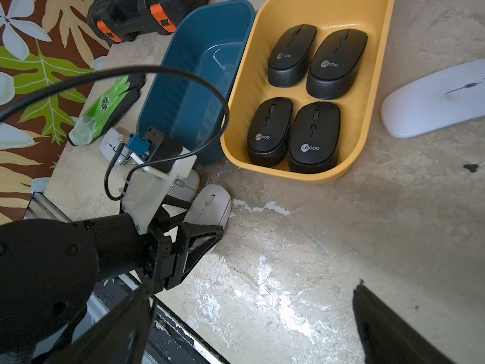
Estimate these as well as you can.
Question: How deep is the yellow tray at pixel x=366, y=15 relative to the fingertips, in the gripper's pointing direction (meters)? A rough figure will do.
Answer: about 0.26 meters

Question: What's the planar correction from the current tool axis to the yellow tray (meters)? A rough figure will do.
Answer: right 0.15 meters, up 0.15 meters

Question: How much should the claw move across and up or down to aim at the matte white mouse at pixel x=475, y=89 (meters)? A rough figure will do.
Answer: right 0.21 meters, up 0.07 meters

Question: State the lateral offset of the black mouse at pixel x=338, y=57 with respect to the gripper tips. [meters] A rough figure will do.
Answer: right 0.11 meters

